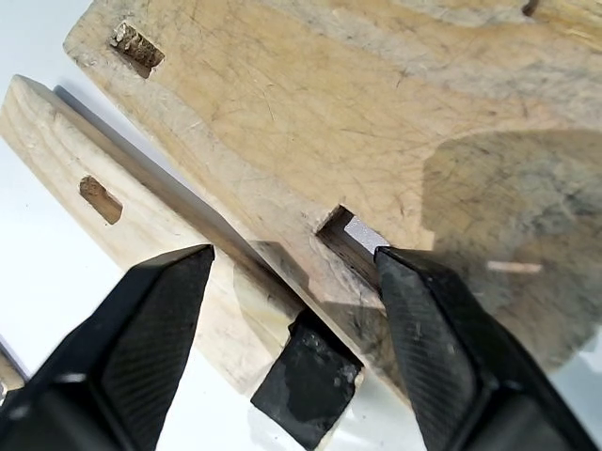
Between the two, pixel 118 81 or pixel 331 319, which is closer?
pixel 331 319

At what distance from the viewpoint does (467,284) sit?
3.36 inches

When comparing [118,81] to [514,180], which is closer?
[514,180]

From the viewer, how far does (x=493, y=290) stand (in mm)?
83

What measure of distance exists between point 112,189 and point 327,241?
0.349ft

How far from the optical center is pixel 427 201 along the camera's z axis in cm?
9.0

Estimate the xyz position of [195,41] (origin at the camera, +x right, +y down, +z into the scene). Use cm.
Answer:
(-4.7, -8.6, 12.4)

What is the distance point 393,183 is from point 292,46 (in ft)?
0.223

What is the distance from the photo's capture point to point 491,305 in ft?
0.273

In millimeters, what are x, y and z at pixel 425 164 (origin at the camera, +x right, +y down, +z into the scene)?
(39, -24, 91)

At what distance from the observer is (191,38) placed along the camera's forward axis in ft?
0.408

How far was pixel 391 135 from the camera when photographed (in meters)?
0.097

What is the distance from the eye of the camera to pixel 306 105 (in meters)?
0.107

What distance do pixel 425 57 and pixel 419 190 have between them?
0.046m

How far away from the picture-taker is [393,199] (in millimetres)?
93

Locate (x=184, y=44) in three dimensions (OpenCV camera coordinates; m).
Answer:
(-0.052, -0.086, 0.125)

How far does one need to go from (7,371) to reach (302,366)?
167mm

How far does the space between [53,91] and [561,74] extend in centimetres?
24.6

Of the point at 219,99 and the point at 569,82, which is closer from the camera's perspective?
the point at 569,82

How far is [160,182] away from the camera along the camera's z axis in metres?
0.138

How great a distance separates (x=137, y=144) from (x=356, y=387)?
0.154m
